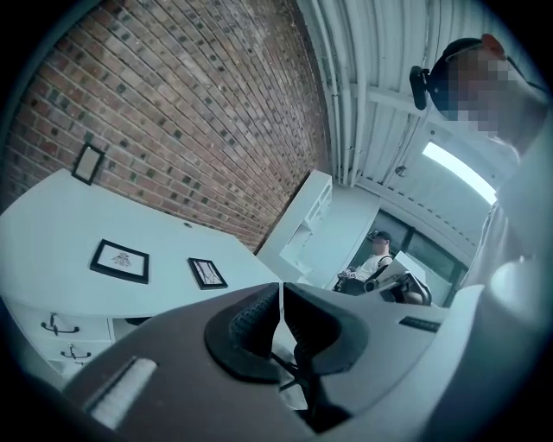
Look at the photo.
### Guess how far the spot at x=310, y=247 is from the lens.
About 2.46 m.

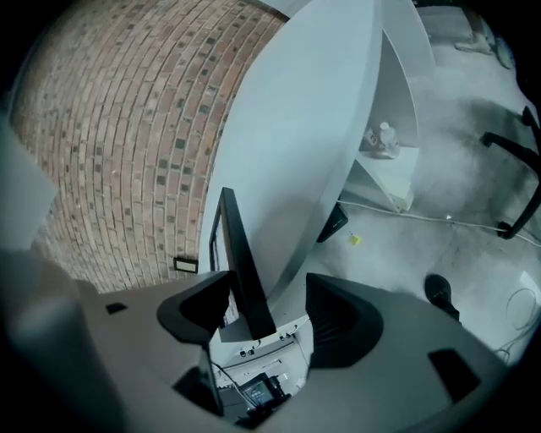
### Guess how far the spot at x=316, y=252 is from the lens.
About 0.88 m.

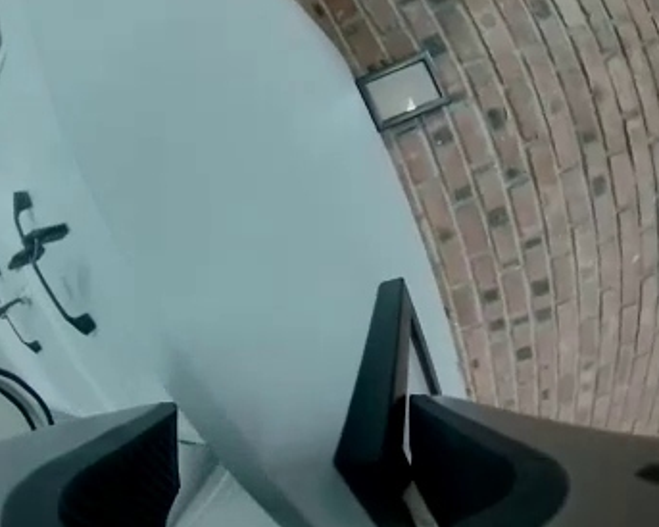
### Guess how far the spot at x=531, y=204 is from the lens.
About 0.55 m.

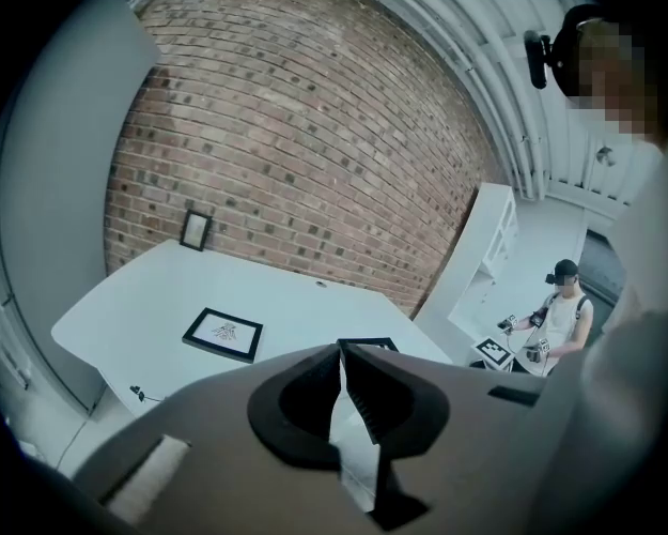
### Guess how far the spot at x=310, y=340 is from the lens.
About 0.43 m.

